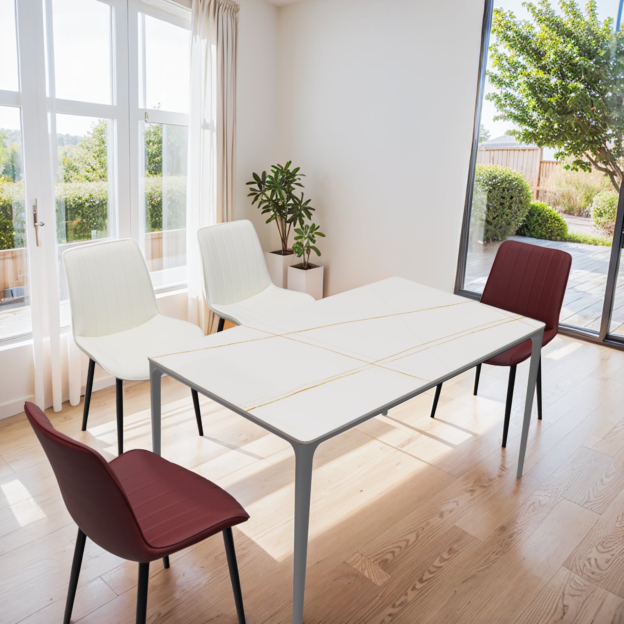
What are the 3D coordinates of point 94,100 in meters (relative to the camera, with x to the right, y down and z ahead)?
(-1.25, -1.21, 3.38)

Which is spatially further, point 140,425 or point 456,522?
point 140,425

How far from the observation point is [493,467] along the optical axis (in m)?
2.66

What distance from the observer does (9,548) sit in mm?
2096

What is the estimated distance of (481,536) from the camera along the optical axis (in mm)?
2205

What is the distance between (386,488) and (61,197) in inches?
92.8

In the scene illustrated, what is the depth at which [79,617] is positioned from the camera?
180 cm

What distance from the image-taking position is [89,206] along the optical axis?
3.47 m

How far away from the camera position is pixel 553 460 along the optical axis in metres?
2.73

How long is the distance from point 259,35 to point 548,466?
3698 mm

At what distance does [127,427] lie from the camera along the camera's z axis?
9.78 ft

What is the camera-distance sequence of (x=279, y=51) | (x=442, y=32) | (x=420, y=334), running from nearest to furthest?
(x=420, y=334) < (x=442, y=32) < (x=279, y=51)

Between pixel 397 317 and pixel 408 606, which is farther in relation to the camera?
pixel 397 317

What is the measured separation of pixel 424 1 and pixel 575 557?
3.57m

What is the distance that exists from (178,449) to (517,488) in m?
1.54

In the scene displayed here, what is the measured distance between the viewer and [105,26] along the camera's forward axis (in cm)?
338

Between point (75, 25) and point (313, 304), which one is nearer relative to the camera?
point (313, 304)

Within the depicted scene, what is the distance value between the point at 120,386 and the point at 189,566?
2.93ft

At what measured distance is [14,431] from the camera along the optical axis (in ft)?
9.61

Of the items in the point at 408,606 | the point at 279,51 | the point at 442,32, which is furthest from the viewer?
the point at 279,51

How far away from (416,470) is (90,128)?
2.58 metres

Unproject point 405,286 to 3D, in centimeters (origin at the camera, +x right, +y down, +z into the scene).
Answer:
(47, -13, 294)

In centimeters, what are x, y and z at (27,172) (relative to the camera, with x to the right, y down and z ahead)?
(-145, -71, 302)
